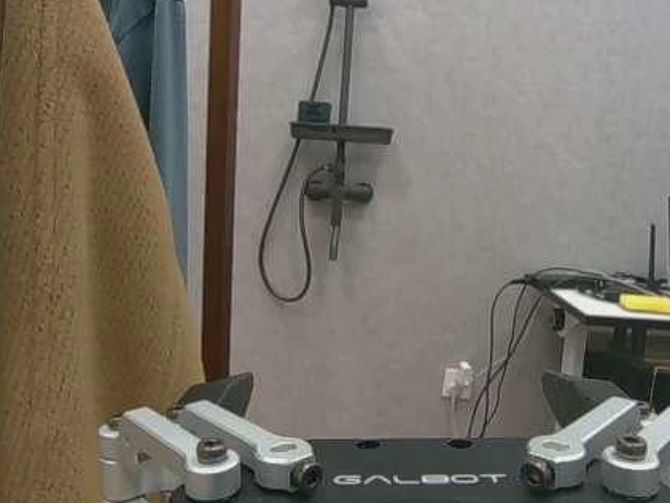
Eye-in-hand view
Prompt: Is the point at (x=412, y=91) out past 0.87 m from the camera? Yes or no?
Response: yes

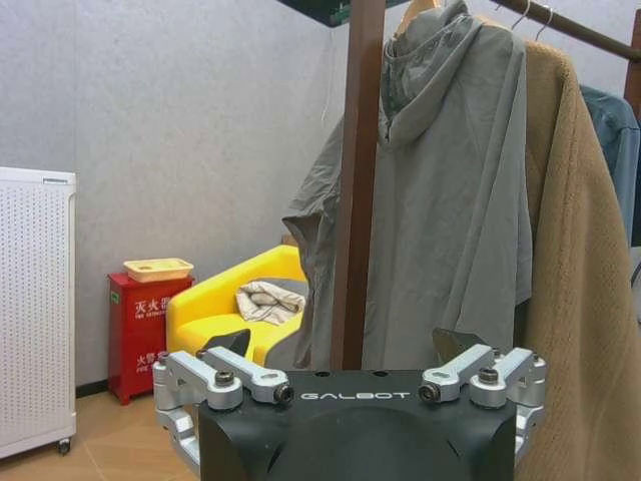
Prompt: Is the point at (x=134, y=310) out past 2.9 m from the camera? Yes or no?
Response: no

